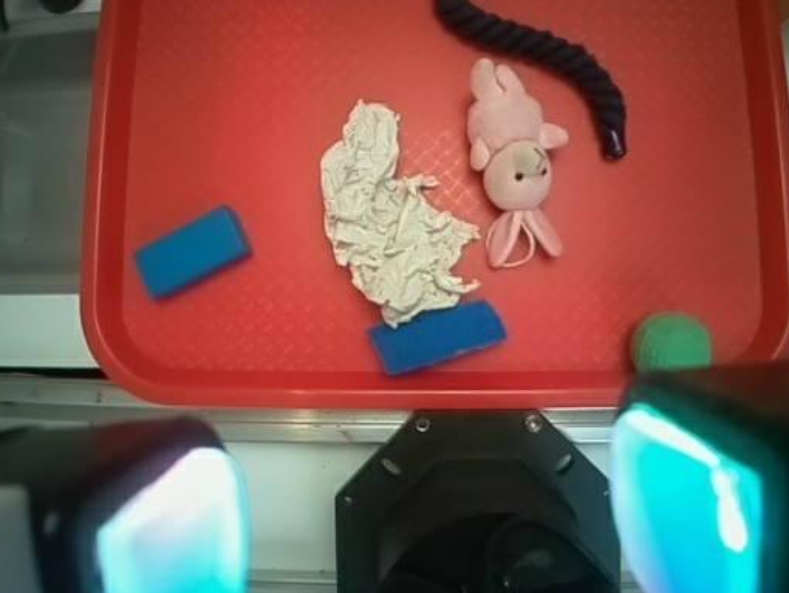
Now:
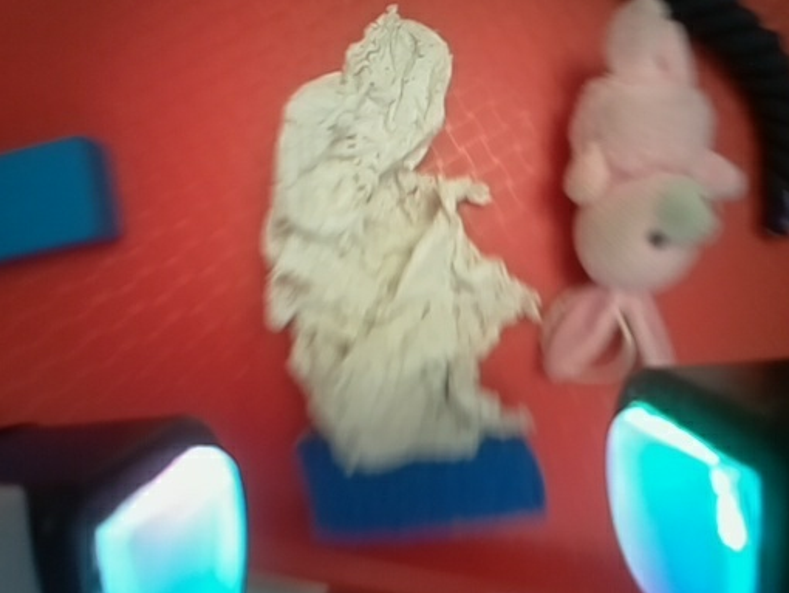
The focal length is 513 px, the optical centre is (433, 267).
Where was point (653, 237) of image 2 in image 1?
[517, 176]
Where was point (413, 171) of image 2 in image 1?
[392, 179]
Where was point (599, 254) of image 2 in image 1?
[497, 194]
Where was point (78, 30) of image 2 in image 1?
[203, 154]
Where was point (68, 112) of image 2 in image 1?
[210, 197]
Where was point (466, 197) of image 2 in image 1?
[422, 184]
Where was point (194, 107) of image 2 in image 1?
[273, 178]
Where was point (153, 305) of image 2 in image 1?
[277, 283]
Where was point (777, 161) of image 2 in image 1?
[600, 116]
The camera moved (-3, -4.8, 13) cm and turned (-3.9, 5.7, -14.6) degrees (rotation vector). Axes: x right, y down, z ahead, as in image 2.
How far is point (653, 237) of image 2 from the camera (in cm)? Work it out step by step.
In image 1: (517, 176)
Lens distortion: small
Corrected for the turn = (517, 176) rotated by (3.9, -5.7, 14.6) degrees = (491, 159)
Disparity in x = 491 - 653 = -162 px
Pixels from centre = 491 - 433 = 58 px
Depth = (focal length * move right - pixels from centre * move ahead) / disparity = (513 * (-3) - 58 * 13) / (-162) = (-1539 - 754) / (-162) = -2293 / (-162) = 14.2 cm
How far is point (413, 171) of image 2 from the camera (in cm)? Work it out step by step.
In image 1: (392, 179)
Lens distortion: small
Corrected for the turn = (392, 179) rotated by (3.9, -5.7, 14.6) degrees = (368, 127)
Disparity in x = 368 - 413 = -45 px
Pixels from centre = 368 - 433 = -65 px
Depth = (focal length * move right - pixels from centre * move ahead) / disparity = (513 * (-3) - (-65) * 13) / (-45) = (-1539 - (-845)) / (-45) = -694 / (-45) = 15.4 cm
